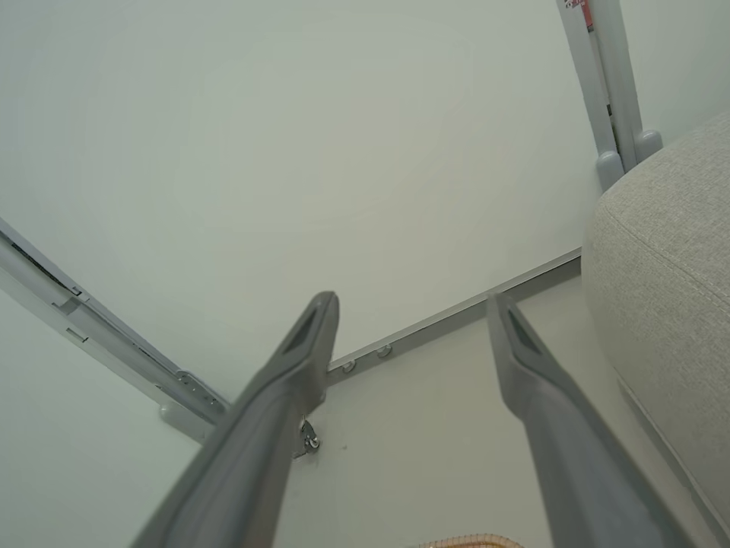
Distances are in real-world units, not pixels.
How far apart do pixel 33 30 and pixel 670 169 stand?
795 millimetres

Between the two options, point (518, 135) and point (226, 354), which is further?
point (226, 354)

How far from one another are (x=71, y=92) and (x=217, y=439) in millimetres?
701

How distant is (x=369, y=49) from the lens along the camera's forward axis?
52.7cm

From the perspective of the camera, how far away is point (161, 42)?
525 millimetres

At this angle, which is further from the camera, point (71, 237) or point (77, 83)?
point (71, 237)

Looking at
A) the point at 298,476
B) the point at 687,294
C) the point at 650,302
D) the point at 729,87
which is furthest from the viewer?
the point at 298,476

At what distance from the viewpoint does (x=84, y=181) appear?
2.093 ft

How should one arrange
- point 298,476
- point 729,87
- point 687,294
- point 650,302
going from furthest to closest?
1. point 298,476
2. point 729,87
3. point 650,302
4. point 687,294

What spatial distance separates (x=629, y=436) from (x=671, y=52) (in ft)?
1.853

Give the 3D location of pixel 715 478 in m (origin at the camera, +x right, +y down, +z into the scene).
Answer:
(0.270, 0.159, 0.254)

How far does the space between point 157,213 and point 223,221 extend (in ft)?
0.361

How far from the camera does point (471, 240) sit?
2.231ft

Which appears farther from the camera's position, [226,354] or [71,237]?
[226,354]

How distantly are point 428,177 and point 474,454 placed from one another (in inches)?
18.09

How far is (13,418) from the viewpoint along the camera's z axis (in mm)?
547

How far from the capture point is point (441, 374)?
0.748 m

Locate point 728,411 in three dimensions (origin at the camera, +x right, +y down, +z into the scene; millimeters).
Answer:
(231, 88, 209)

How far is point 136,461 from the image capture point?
667mm

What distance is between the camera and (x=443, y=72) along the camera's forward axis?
53.9cm

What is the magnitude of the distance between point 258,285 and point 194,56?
0.392 meters

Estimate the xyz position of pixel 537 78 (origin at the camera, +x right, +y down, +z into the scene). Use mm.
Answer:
(259, -296, 534)

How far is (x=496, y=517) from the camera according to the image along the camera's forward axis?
19.60 inches
